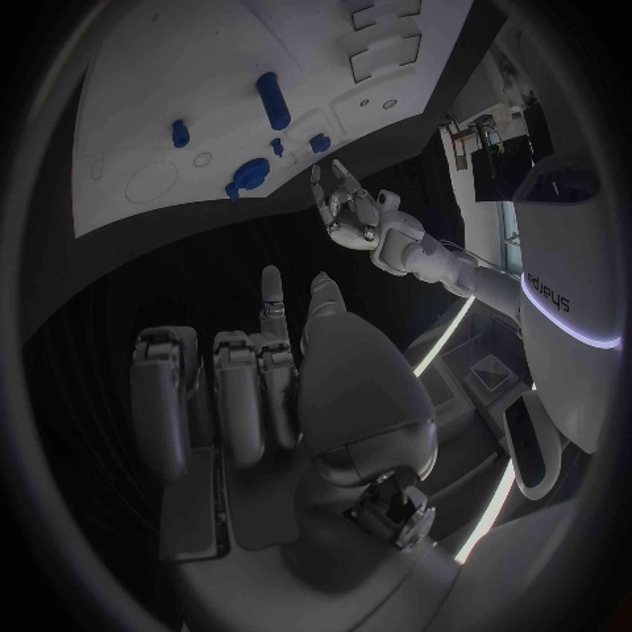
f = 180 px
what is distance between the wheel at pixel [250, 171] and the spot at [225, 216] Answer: 19.6 cm
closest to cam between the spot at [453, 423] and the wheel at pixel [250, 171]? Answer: The wheel at pixel [250, 171]
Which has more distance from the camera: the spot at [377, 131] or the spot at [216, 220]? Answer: The spot at [216, 220]
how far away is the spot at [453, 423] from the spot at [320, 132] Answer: 266.4 cm
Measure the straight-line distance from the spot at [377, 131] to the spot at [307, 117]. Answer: 19.8 cm
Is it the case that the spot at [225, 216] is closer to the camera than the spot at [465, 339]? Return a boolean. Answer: True
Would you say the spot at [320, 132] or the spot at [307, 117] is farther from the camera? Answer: The spot at [320, 132]
